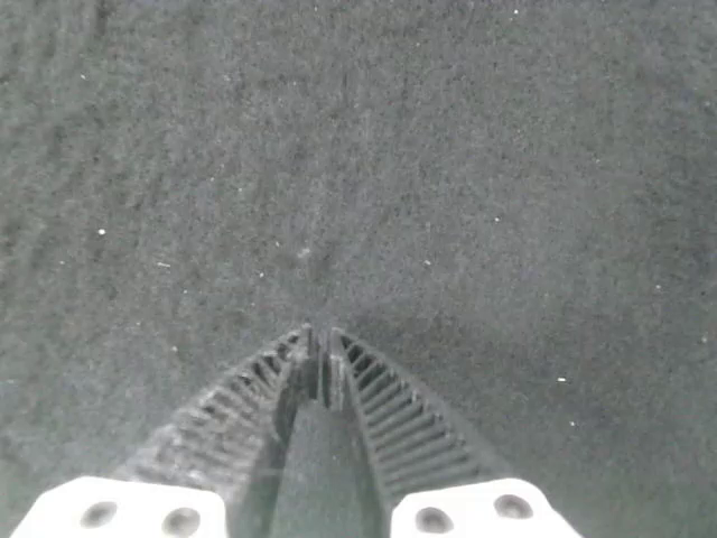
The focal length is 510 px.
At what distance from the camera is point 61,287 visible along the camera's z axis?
0.163m

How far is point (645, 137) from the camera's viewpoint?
166mm

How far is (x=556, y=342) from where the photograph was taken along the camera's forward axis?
0.162 m

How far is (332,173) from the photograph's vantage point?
165mm

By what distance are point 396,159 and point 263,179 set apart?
0.044m

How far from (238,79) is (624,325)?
0.480ft

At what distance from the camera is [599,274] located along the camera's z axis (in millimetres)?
164

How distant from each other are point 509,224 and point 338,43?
0.080 meters

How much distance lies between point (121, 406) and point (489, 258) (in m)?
0.122

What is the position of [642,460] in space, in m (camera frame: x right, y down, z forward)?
(0.090, 0.061, 0.158)

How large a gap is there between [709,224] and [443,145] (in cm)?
8.9

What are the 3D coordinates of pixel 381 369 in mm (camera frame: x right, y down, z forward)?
(7, 24, 117)

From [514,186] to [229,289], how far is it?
0.098m

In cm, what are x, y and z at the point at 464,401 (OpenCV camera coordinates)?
(3.5, 4.4, 16.1)

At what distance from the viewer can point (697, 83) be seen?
0.166 m

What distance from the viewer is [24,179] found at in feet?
0.532

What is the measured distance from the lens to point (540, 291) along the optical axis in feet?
0.534

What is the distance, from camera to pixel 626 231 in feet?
0.537
